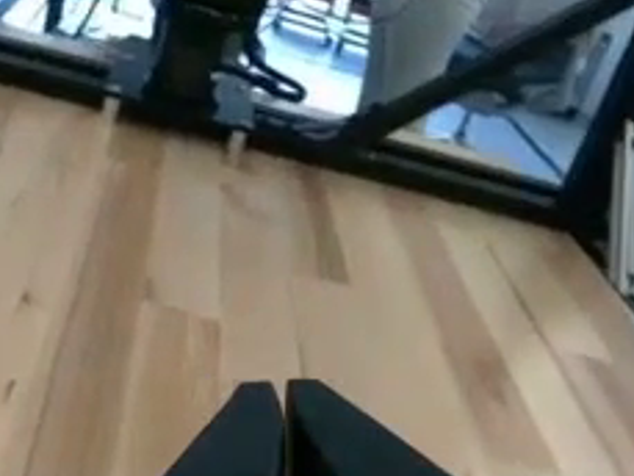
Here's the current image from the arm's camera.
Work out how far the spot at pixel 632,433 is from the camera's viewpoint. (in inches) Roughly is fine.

21

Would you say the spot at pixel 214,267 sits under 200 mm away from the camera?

No

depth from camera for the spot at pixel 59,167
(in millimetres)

607

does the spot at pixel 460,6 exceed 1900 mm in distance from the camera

Yes

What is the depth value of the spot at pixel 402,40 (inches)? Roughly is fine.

95

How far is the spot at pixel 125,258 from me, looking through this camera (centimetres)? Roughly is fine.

52

